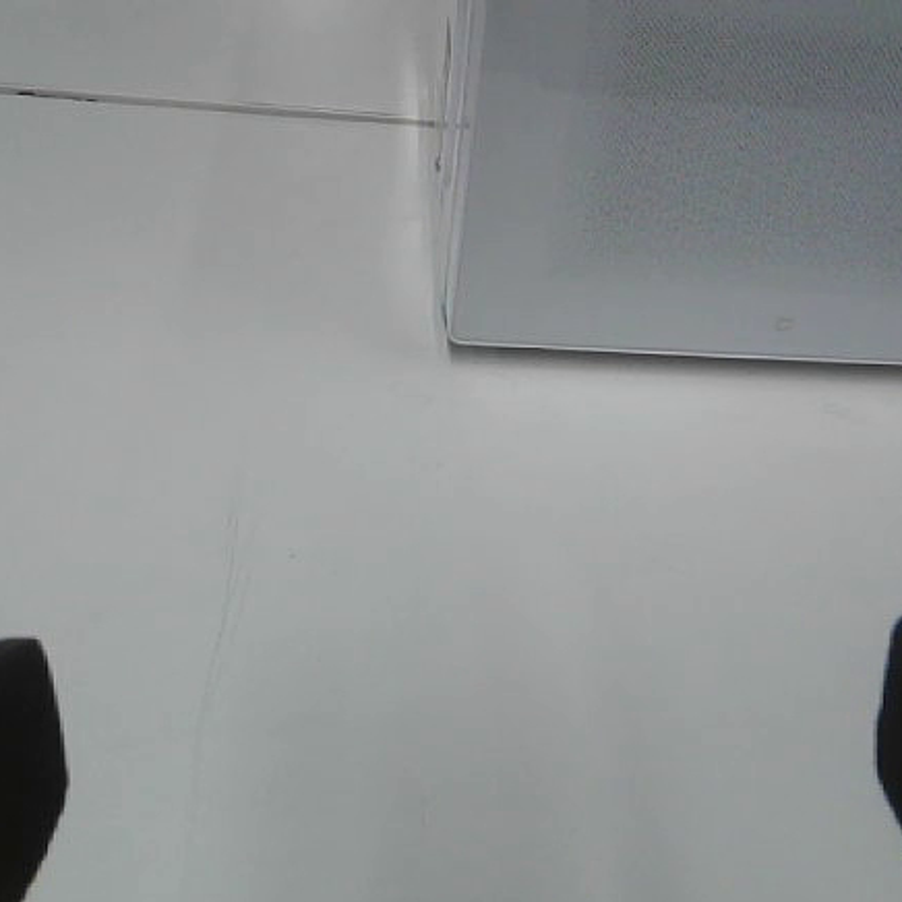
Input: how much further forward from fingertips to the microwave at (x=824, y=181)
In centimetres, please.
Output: Around 37 cm to go.
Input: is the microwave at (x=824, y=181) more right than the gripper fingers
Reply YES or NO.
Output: YES
